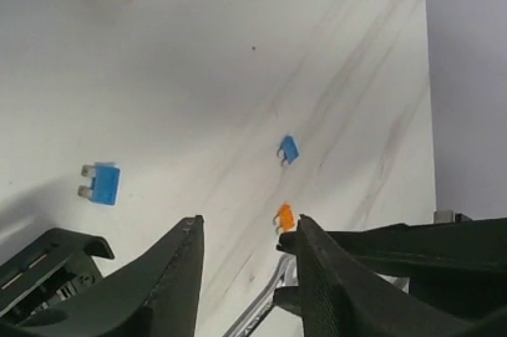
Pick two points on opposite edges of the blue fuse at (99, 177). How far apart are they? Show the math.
Actual size ≈ 1.9 cm
Edge pixels: (96, 202), (102, 164)
Size in the image = √((102 − 96)² + (202 − 164)²) = 38 px
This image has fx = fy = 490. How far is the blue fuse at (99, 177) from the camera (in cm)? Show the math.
Depth = focal length × actual size ÷ size in the image = 490 × 1.9 ÷ 38 = 24.5 cm
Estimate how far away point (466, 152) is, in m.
0.68
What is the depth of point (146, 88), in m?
0.26
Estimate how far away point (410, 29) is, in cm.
56.6
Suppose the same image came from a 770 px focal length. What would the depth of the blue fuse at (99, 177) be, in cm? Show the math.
Depth = focal length × actual size ÷ size in the image = 770 × 1.9 ÷ 38 = 38.5 cm
